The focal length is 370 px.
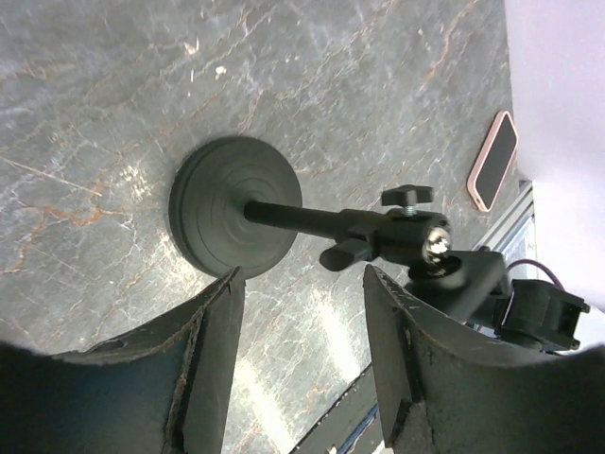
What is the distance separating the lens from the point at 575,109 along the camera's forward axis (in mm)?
586

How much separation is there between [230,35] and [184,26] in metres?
0.035

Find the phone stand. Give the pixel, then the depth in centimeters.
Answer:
(235,203), 27.6 centimeters

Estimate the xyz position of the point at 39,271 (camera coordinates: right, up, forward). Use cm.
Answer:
(-15.8, -2.6, 21.5)

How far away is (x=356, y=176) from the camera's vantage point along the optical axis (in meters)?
0.383

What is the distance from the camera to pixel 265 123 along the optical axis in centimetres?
30.3

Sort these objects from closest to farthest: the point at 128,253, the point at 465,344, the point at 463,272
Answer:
the point at 465,344
the point at 463,272
the point at 128,253

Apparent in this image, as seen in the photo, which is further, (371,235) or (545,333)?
(545,333)

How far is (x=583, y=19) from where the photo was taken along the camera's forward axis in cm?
52.4

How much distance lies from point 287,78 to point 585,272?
2.448 feet

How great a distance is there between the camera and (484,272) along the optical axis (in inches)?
6.88

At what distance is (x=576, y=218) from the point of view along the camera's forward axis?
2.257 ft

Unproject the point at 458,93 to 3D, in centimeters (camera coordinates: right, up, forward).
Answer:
(20.0, 18.0, 49.1)

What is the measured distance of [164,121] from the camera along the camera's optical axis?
0.251 metres

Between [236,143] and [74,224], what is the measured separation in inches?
4.71

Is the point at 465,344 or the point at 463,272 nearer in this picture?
the point at 465,344

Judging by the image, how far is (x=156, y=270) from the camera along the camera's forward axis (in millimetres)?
261

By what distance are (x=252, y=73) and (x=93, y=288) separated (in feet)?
0.634
